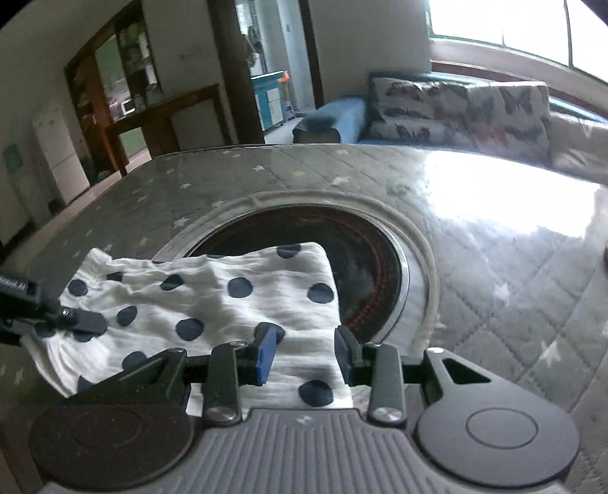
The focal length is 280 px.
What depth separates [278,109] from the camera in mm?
3164

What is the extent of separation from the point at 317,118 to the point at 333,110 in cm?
16.1

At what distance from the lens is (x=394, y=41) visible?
1358 millimetres

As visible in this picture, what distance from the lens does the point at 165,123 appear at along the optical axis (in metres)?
2.034

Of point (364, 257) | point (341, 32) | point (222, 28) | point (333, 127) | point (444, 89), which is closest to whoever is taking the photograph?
point (364, 257)

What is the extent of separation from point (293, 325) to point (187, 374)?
85 millimetres

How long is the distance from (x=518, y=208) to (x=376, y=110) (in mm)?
1427

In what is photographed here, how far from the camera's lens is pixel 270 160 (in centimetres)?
45.3

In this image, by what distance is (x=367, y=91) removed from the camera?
163.6cm

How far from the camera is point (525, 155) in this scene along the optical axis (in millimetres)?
1148

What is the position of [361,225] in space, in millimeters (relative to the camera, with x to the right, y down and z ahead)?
(58, -33, 282)

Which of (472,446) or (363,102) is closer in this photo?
(472,446)

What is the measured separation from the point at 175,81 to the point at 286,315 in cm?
288.7

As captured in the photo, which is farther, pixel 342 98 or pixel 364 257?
pixel 342 98

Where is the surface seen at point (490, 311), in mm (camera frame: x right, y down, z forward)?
(143, 41, 182)

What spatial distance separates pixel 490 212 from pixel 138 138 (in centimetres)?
459.6

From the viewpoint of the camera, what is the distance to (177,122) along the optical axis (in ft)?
7.436

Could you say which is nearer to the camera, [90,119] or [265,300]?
[265,300]

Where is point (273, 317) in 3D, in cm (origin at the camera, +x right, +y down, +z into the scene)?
(-1.9, 3.6, 16.9)

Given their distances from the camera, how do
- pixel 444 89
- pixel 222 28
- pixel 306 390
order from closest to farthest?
pixel 306 390 → pixel 444 89 → pixel 222 28

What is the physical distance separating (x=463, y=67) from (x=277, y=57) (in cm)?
303.8

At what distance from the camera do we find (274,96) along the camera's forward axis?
301.2cm

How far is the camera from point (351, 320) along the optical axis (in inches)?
7.79
